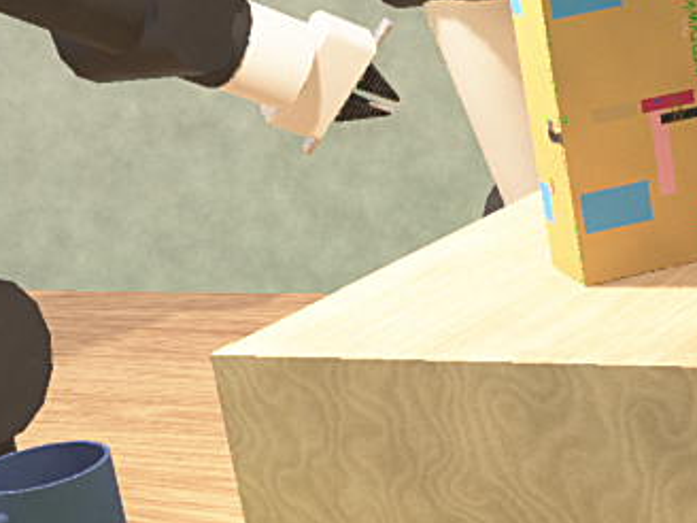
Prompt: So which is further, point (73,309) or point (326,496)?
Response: point (73,309)

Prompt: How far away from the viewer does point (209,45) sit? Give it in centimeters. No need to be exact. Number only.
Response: 143

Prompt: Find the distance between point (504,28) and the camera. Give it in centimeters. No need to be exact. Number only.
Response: 122

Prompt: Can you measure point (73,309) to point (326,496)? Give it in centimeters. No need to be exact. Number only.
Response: 101

